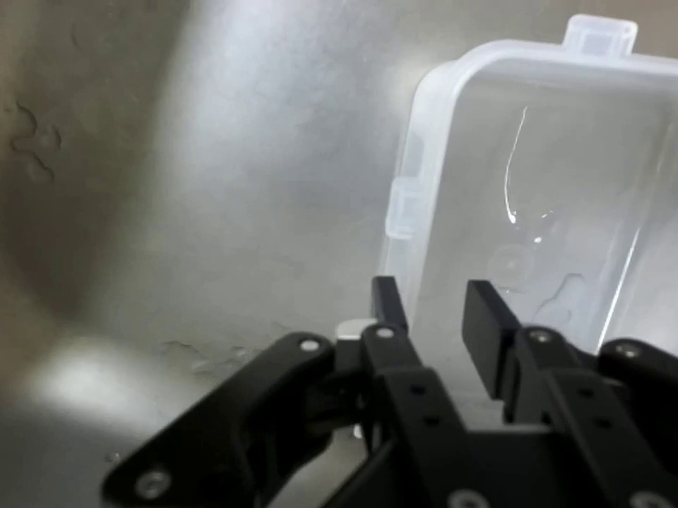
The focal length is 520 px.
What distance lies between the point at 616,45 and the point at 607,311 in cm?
14.7

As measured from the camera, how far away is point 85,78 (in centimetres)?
20.4

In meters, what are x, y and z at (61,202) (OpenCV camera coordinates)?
(-0.119, -0.022, 0.223)

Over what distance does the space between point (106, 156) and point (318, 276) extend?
10.4 cm

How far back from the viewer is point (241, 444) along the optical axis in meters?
0.09

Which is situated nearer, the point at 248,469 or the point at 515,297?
the point at 248,469

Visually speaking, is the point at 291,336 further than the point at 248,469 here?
Yes

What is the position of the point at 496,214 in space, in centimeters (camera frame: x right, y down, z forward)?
(7.0, -1.7, 22.8)

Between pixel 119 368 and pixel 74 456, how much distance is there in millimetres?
42

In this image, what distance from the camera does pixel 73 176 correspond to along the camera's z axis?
0.22 metres

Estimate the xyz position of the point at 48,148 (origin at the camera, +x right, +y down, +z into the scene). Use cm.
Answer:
(-11.9, -4.3, 21.4)

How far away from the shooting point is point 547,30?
0.20m

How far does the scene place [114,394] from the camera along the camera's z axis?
0.25 metres

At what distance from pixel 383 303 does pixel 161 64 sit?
133 mm

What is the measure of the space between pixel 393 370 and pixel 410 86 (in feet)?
0.46

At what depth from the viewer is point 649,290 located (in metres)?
0.23

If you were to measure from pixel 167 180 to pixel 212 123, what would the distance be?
3.2 cm

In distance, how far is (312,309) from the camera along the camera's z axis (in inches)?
9.71

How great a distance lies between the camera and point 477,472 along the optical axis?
75 millimetres

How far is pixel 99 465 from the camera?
0.24 metres

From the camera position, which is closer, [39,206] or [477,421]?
[39,206]

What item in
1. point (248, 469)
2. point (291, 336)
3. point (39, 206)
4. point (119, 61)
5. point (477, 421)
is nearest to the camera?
point (248, 469)

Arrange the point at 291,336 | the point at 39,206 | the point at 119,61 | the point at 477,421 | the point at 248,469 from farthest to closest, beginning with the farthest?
1. the point at 477,421
2. the point at 39,206
3. the point at 119,61
4. the point at 291,336
5. the point at 248,469
